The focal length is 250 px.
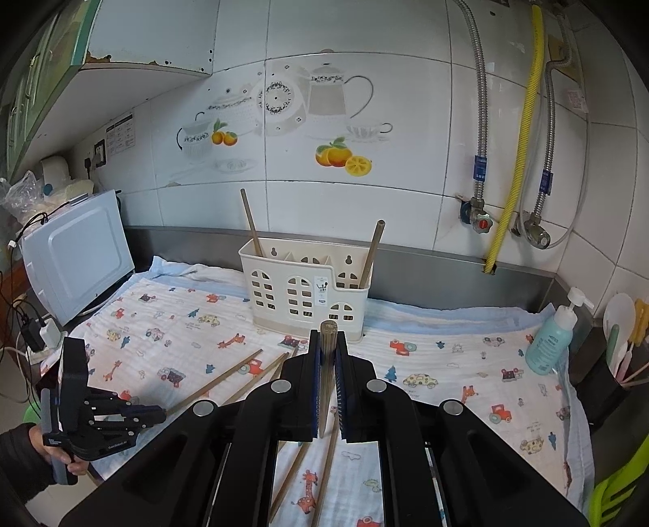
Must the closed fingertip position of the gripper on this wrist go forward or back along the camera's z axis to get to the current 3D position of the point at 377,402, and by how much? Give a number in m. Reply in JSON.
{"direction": "back", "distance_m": 0.062}

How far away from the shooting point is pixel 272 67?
0.331 meters

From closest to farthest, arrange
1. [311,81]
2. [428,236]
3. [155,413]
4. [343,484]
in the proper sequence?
[343,484], [155,413], [311,81], [428,236]

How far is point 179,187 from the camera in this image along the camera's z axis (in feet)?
1.643

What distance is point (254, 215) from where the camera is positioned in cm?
49.7

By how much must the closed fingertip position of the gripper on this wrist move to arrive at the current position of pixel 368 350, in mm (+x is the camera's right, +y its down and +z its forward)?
(70, 82, 254)

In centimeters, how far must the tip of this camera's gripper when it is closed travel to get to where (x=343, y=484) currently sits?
20.6

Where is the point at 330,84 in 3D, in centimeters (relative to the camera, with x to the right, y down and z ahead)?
(1.2, -32.7, 33.6)

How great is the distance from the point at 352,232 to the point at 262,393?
0.423 m

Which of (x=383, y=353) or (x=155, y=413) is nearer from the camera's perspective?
(x=155, y=413)

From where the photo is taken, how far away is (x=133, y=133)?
44.3cm

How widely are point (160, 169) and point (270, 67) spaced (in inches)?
14.40

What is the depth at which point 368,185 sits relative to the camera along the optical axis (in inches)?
16.46

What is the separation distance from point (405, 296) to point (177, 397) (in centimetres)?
44.1

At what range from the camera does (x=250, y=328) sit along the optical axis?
0.418m

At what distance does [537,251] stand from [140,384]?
0.773 meters

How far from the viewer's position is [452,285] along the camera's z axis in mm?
443

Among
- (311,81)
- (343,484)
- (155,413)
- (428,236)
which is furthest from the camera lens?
(428,236)

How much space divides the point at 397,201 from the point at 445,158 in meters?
0.120

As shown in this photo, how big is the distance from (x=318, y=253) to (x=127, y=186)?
636 mm

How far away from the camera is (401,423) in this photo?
56mm

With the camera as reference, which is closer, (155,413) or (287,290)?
(155,413)

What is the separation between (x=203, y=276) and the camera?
533 millimetres

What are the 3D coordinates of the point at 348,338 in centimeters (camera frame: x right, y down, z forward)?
(4.0, 10.1, 39.6)

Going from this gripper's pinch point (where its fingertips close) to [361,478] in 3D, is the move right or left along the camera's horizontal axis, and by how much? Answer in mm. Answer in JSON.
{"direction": "right", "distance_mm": 41}

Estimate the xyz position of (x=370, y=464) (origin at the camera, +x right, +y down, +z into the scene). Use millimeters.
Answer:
(54, 216, 222)
